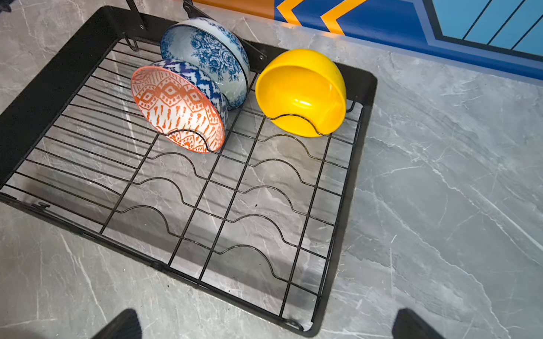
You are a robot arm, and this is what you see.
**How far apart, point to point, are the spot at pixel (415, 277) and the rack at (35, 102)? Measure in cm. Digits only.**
50.6

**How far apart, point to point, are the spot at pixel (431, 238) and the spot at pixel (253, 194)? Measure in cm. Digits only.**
22.2

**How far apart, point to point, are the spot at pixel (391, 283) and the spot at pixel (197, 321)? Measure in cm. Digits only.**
21.8

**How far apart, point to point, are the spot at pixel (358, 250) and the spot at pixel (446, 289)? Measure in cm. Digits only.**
10.0

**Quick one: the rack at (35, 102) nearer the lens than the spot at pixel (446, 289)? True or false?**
False

